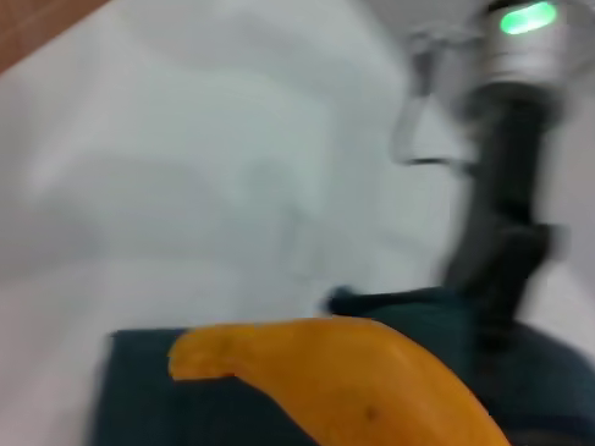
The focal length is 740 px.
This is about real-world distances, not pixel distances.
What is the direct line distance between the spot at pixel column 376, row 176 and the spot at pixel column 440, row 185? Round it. about 3 inches
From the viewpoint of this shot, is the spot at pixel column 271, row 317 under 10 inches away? no
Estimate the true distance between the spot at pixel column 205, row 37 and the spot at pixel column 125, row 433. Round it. about 12 inches
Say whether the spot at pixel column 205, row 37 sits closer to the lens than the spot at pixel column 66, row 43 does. no
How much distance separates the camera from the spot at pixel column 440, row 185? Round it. about 27 inches
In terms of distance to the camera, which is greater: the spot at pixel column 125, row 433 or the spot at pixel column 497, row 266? the spot at pixel column 125, row 433
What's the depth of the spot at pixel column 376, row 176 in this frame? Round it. about 25 inches
